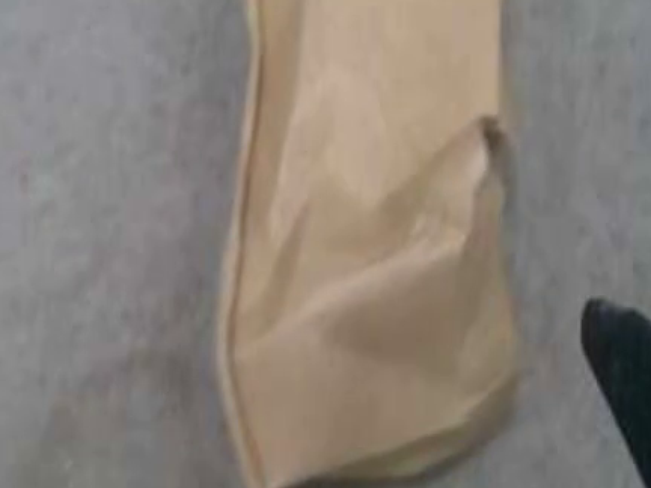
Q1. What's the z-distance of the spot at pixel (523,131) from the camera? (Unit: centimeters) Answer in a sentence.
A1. Relative to the camera, the spot at pixel (523,131) sits at a depth of 25.1 centimeters.

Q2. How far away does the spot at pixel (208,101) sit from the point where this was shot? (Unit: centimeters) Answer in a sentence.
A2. In this image, the depth of the spot at pixel (208,101) is roughly 24.0 centimeters.

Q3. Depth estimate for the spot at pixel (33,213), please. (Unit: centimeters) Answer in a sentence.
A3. From the lens, the spot at pixel (33,213) is about 21.8 centimeters away.

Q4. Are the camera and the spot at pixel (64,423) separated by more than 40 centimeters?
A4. no

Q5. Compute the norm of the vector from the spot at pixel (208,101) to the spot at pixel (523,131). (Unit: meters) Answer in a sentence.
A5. A string stretched from the spot at pixel (208,101) to the spot at pixel (523,131) would measure 0.101 meters.

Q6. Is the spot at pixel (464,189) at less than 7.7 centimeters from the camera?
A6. no

